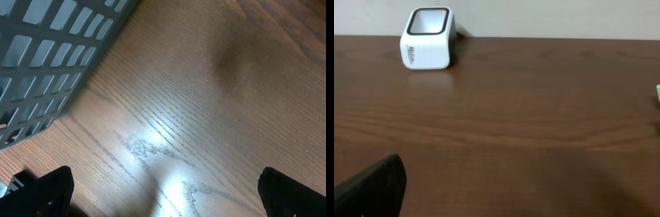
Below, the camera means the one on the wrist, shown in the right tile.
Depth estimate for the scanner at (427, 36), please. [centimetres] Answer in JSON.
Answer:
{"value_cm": 45.3}
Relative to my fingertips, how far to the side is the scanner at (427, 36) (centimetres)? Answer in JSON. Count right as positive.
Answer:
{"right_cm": -17.6}
